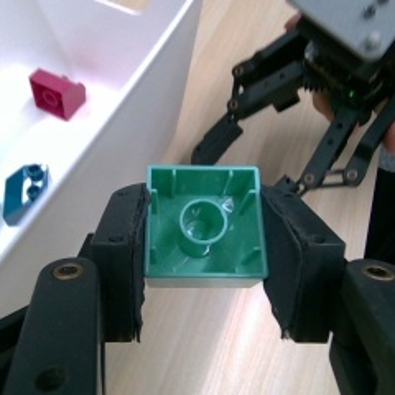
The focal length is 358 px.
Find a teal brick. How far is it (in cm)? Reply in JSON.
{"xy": [203, 223], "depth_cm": 11.3}
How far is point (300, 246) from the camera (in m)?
0.074
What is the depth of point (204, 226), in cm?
11.3
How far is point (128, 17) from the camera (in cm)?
24.3
